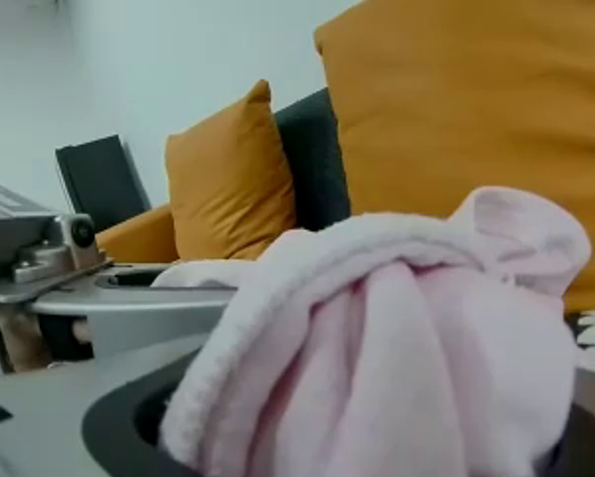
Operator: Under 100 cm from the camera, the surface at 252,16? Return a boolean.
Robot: True
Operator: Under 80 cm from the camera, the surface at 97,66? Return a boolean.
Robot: False
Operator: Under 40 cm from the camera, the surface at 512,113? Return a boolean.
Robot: True
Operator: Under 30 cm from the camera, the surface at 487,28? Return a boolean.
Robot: True
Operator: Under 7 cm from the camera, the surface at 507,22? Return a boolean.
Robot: False
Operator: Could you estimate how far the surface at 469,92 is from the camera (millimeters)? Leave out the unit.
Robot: 184
